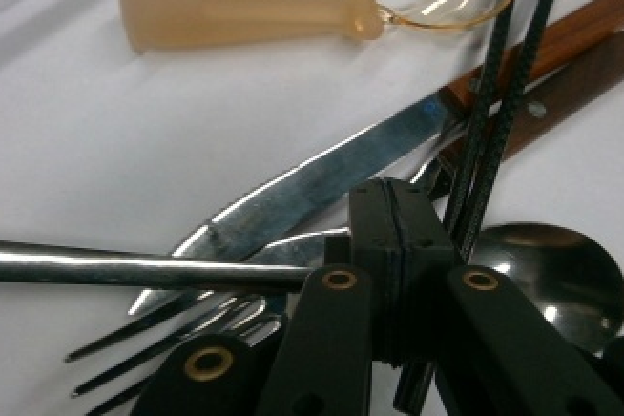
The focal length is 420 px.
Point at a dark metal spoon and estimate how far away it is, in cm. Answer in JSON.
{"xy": [552, 277], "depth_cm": 10.5}
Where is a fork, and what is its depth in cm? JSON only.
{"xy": [189, 325], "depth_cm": 10.0}
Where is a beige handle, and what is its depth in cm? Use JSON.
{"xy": [239, 16], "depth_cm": 12.5}
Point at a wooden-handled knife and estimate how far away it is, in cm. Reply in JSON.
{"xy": [325, 182], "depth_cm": 12.0}
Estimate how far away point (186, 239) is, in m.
0.11
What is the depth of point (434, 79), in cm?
14.6
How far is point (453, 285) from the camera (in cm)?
7.0
